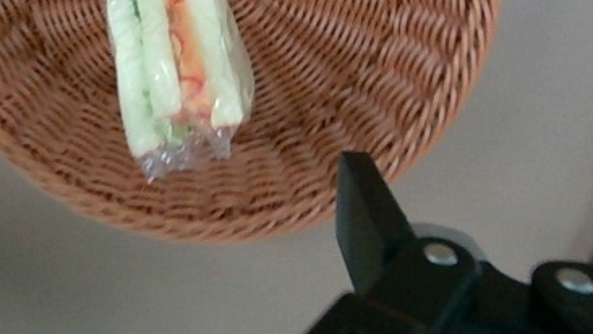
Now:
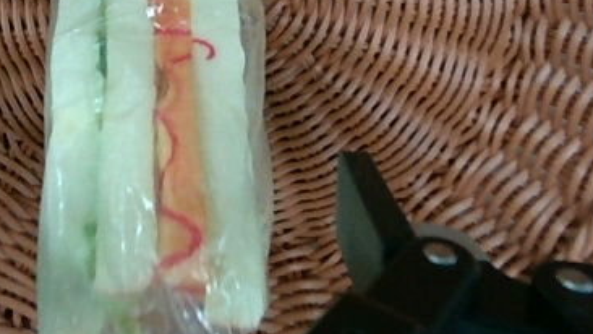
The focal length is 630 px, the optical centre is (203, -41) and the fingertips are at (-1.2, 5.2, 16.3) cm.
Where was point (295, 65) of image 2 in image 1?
[261, 5]
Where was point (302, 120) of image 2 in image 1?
[274, 41]
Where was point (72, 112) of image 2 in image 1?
[124, 39]
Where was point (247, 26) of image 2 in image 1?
out of view
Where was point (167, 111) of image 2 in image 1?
[176, 27]
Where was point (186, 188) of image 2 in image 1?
[192, 62]
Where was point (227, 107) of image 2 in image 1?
[207, 17]
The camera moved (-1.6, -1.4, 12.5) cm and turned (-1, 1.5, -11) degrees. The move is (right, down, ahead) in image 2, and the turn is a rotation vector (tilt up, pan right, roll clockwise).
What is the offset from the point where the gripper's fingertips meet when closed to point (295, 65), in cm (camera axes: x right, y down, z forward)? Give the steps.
Same point in image 1: (261, 5)
Lens distortion: small
Without the rotation = (261, 5) rotated by (1, -1.5, 11) degrees = (236, 3)
Shift in y = 3 - 65 = -62 px
Pixels from centre = 3 - (-41) = 44 px
Depth = (focal length * move down - pixels from centre * move ahead) / shift = (630 * (-1.4) - 44 * 12.5) / (-62) = (-882 - 550) / (-62) = -1432 / (-62) = 23.1 cm
Right of the camera = (x - centre x) * depth / focal length = (295 - 203) * 23.1 / 630 = 3.4 cm
Down from the camera = (y - centre y) * depth / focal length = (65 - (-41)) * 23.1 / 630 = 3.9 cm
Offset = (right, down, depth) - fingertips = (3.4, 3.9, 23.1) - (-1.2, 5.2, 16.3) = (4.6, -1.3, 6.8) cm
Between the fingers? no
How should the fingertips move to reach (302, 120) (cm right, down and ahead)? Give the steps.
Same point in image 1: (274, 41)
Lens distortion: small
Without the rotation = (274, 41) rotated by (1, -1.5, 11) degrees = (241, 40)
Shift in y = 40 - 120 = -80 px
Pixels from centre = 40 - (-41) = 81 px
Depth = (focal length * move down - pixels from centre * move ahead) / shift = (630 * (-1.4) - 81 * 12.5) / (-80) = (-882 - 1012.5) / (-80) = -1894.5 / (-80) = 23.7 cm
Right of the camera = (x - centre x) * depth / focal length = (302 - 203) * 23.7 / 630 = 3.7 cm
Down from the camera = (y - centre y) * depth / focal length = (120 - (-41)) * 23.7 / 630 = 6.1 cm
Offset = (right, down, depth) - fingertips = (3.7, 6.1, 23.7) - (-1.2, 5.2, 16.3) = (4.9, 0.9, 7.4) cm
Between the fingers? no
